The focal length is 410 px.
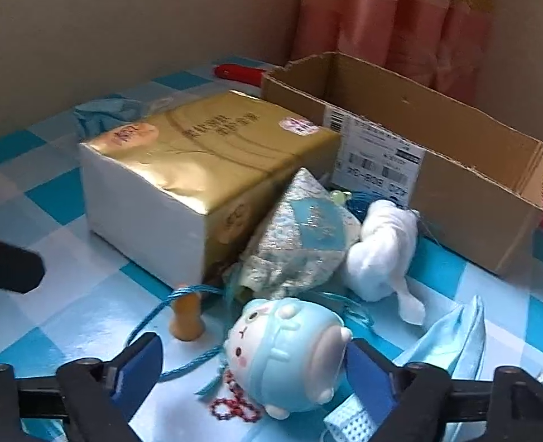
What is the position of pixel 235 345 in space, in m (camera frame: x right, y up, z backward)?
(-0.012, -0.042, -0.137)

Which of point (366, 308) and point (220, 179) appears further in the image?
point (366, 308)

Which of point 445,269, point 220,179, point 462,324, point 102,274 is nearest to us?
point 462,324

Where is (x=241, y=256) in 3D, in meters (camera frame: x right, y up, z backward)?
(-0.014, -0.017, -0.204)

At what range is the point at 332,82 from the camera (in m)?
0.412

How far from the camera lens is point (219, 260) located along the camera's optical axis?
0.200 m

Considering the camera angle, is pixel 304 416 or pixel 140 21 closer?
pixel 304 416

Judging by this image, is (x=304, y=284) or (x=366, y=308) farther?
(x=366, y=308)

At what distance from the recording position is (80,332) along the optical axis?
183mm

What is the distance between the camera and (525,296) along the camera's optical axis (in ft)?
0.854

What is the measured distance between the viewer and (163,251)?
20.3cm

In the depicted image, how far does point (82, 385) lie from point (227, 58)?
1.840 feet

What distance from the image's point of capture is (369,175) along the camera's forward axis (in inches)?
11.57

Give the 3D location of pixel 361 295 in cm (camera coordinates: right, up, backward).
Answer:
(4.9, -4.0, -22.0)

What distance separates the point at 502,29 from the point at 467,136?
0.809m

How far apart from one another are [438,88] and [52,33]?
0.677m

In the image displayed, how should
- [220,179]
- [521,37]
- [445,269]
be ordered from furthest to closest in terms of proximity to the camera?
[521,37]
[445,269]
[220,179]

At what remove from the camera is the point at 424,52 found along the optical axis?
0.608m

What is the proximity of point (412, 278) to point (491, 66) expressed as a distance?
97.8 cm

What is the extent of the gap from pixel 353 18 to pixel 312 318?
1.740 ft

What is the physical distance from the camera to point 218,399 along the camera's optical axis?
0.554 ft

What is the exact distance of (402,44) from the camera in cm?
60.7

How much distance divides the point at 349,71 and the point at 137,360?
36.9cm
